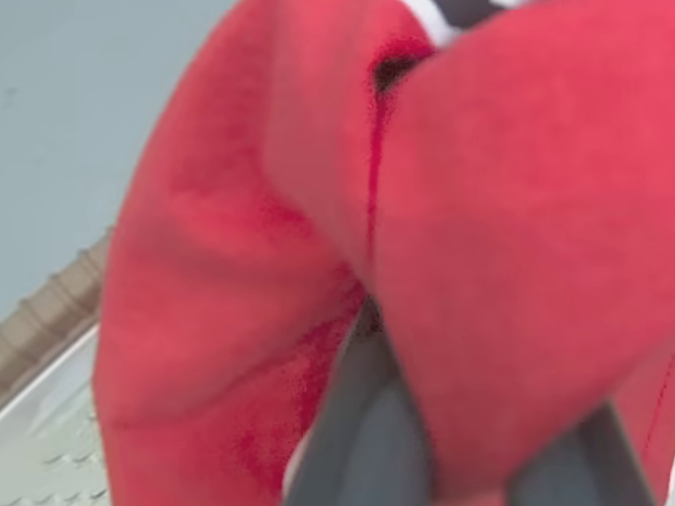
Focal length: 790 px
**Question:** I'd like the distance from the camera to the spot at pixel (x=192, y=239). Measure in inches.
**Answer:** Maybe 3.6 inches.

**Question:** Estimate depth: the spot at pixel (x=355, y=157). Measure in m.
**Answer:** Looks like 0.073 meters.

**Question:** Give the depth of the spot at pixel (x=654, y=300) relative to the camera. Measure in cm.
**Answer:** Approximately 6.1 centimeters.

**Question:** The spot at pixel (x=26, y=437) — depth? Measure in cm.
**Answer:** Somewhere near 18.5 centimeters.

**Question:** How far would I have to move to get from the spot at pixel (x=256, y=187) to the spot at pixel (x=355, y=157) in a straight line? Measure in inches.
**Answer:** Looks like 0.8 inches.

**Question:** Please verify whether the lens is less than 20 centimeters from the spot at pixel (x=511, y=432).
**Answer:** yes

